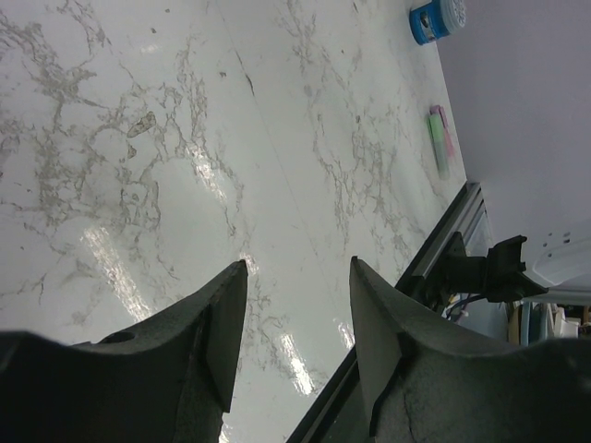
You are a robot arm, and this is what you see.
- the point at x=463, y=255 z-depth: 685 mm.
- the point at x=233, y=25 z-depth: 314 mm.
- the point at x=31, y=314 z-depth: 196 mm.
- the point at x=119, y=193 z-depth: 234 mm.
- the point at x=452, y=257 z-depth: 620 mm.
